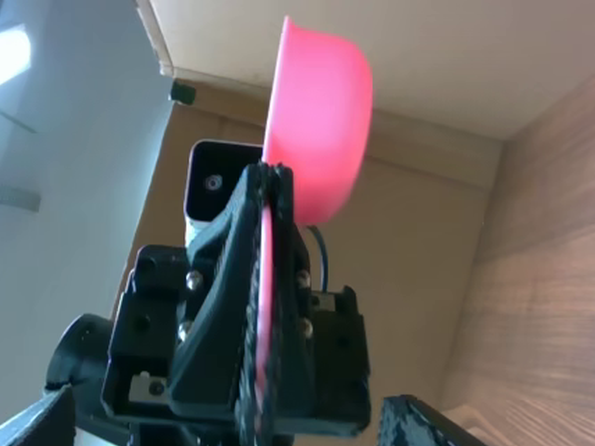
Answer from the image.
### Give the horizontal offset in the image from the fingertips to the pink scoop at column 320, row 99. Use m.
The sideways correction needed to align the end effector with the pink scoop at column 320, row 99 is 0.025 metres right.

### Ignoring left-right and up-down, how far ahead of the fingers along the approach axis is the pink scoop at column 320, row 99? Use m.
Along the tool axis, the pink scoop at column 320, row 99 sits beyond the tool tip by 0.066 metres.

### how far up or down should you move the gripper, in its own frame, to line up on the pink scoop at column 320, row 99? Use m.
The up/down offset of the pink scoop at column 320, row 99 from the tool axis, in the gripper's own frame, is 0.056 metres up.

